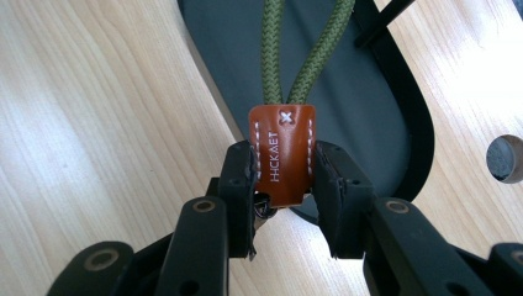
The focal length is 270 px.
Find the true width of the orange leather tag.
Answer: 20mm.
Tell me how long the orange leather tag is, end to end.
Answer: 37mm.
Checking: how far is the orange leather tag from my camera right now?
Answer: 95mm.
